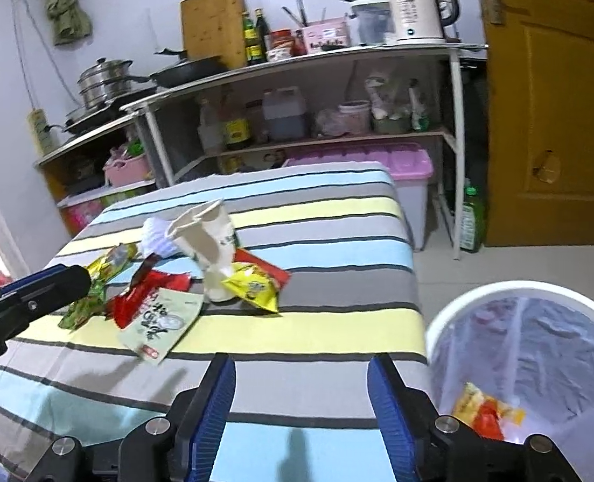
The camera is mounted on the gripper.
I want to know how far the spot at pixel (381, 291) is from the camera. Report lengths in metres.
0.267 m.
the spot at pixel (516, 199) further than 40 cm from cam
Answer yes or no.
Yes.
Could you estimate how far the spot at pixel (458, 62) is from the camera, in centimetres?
74.3 cm.
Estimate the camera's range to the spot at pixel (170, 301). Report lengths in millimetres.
296 mm.
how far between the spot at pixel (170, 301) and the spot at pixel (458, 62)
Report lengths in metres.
0.910 m.
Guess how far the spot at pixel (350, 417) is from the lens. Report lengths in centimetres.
17.5 cm.
